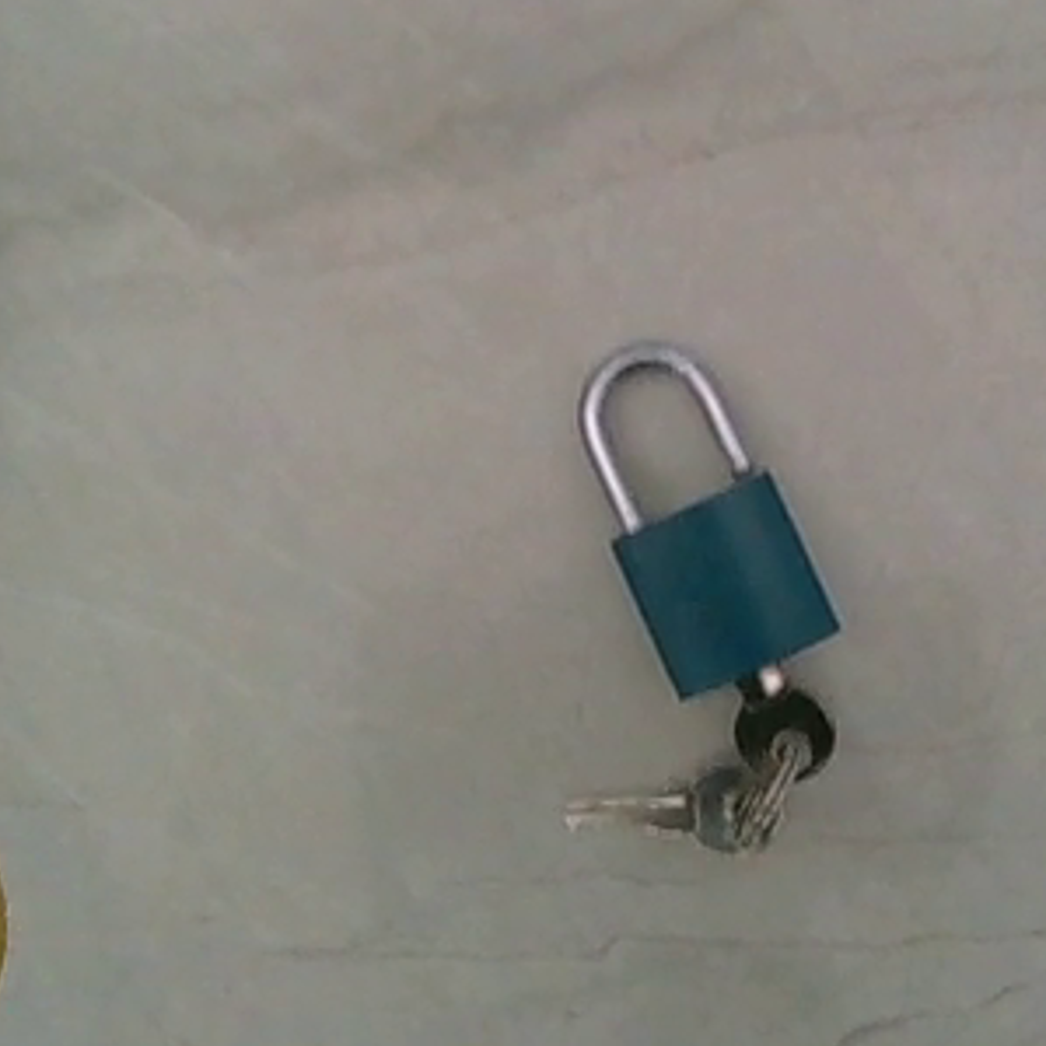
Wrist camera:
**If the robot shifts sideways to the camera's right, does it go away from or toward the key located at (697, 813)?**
toward

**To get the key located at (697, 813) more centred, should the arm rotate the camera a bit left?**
no

